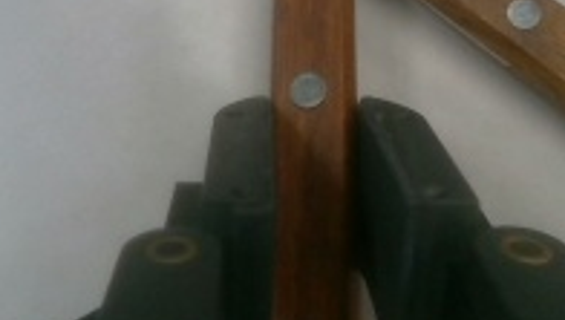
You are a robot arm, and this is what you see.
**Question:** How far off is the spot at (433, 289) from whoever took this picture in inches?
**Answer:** 2.9 inches

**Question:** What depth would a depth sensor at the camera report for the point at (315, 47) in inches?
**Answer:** 3.5 inches

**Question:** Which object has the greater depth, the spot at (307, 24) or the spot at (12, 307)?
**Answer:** the spot at (12, 307)

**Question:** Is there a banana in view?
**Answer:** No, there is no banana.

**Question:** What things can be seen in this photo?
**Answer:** Two brown wooden handles with metal rivets, dark gripper jaws, a pale surface

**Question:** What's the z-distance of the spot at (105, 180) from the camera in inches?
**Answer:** 4.9 inches

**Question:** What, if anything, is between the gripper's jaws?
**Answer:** A brown wooden handle with a round metal rivet is between the jaws.

